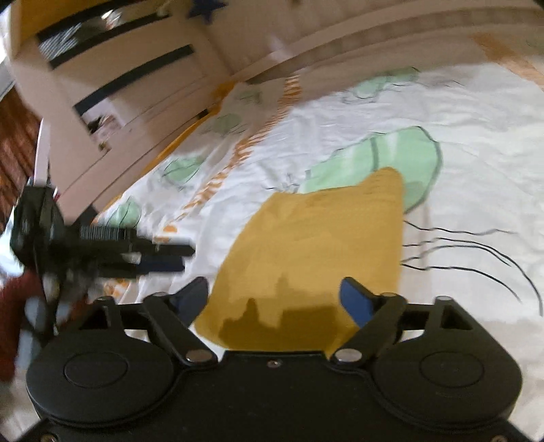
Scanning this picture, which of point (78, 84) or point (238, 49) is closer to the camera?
point (78, 84)

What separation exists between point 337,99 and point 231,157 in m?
0.359

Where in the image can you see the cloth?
(316, 245)

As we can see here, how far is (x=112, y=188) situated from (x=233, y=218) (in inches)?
26.33

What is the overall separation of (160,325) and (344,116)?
0.578 m

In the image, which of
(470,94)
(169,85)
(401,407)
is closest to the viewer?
(401,407)

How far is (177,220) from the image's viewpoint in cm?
50.7

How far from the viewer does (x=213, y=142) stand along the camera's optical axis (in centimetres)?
78.0

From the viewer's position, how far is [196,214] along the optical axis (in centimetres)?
50.5

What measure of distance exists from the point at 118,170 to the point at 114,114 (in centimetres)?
25.2

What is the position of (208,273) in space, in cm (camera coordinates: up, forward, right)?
(-6.5, 32.4, -8.8)

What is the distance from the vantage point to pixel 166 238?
0.493 m

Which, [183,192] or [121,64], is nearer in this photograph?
[183,192]

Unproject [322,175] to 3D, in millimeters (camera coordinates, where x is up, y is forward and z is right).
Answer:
(75, 384, 72)

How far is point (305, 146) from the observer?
0.509m

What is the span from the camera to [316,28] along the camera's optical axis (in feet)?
2.713

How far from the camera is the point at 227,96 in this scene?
3.201 ft

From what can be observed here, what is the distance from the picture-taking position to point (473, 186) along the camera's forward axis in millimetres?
204
